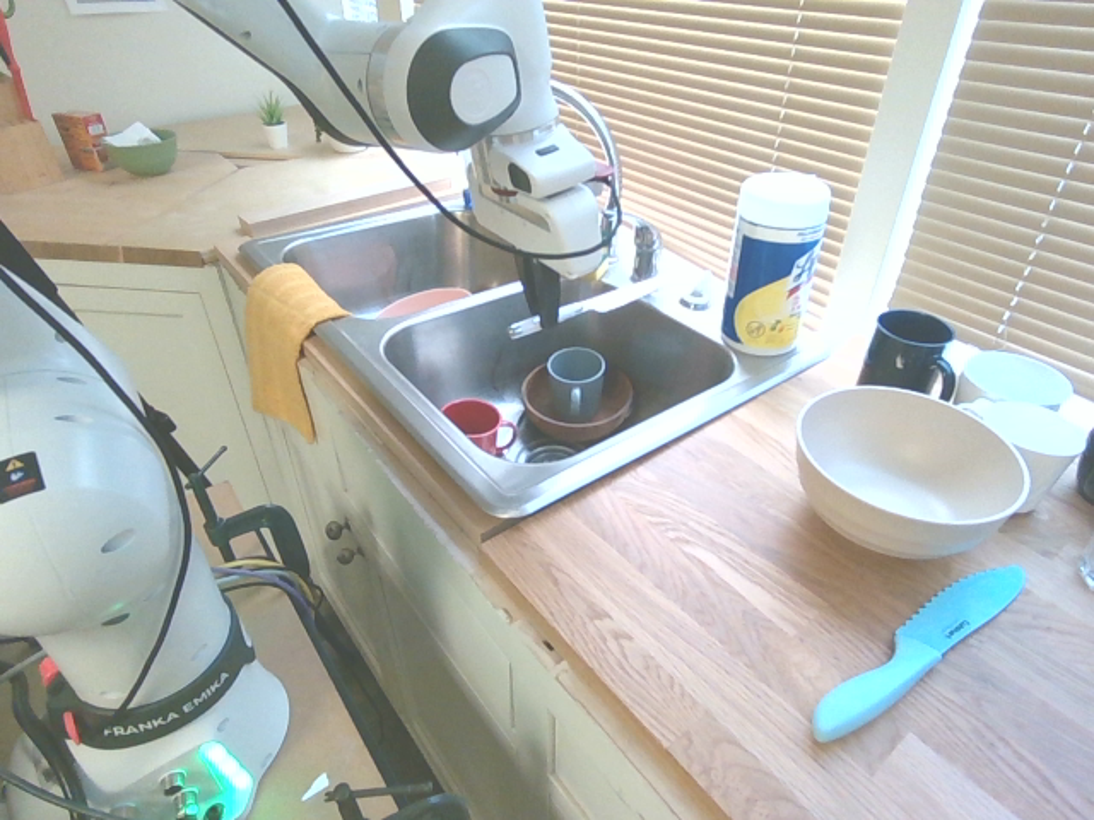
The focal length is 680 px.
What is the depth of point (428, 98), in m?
0.488
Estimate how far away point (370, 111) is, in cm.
52.5
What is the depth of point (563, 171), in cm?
57.3
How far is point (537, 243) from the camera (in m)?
0.650
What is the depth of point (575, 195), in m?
0.588
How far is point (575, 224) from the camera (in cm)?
59.2
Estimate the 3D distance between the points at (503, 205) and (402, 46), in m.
0.209
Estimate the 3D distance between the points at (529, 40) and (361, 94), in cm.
14.3
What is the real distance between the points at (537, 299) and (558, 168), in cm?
18.5
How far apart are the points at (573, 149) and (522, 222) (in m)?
0.096
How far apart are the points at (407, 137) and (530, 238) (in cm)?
16.7
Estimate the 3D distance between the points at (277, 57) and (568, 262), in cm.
27.7
